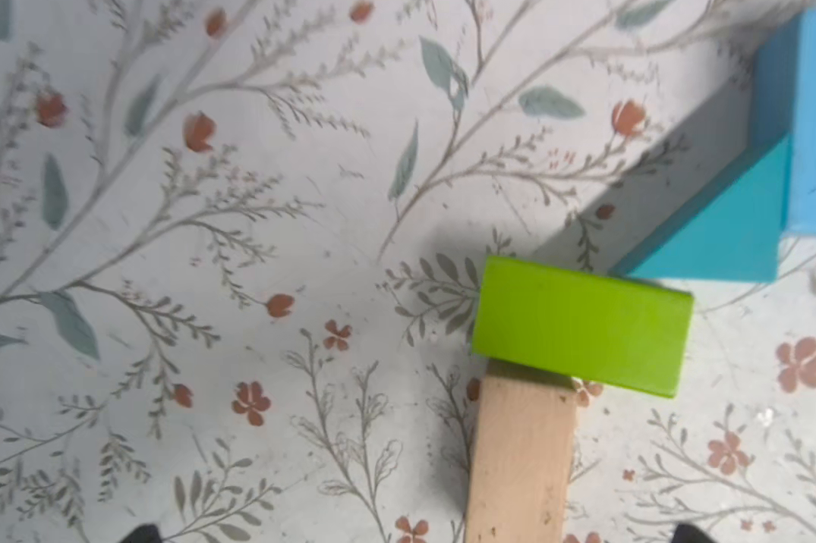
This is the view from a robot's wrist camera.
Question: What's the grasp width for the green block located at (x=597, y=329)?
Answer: 28 mm

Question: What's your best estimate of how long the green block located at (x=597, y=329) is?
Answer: 58 mm

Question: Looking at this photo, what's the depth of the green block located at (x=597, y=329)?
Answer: 147 mm

